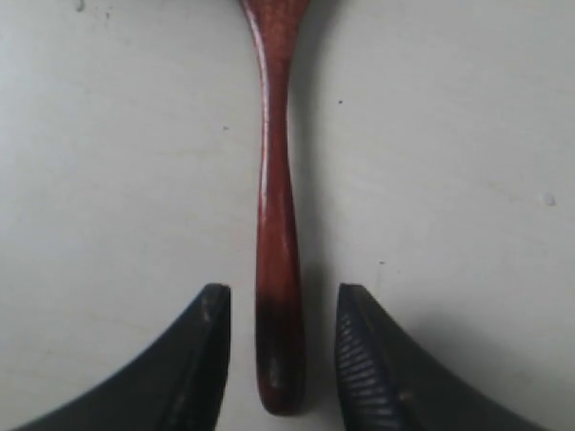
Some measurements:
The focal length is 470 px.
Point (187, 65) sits 15cm from the camera.
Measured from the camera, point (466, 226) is 15cm away.
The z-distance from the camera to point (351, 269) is 15cm.
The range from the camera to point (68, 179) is 15cm.
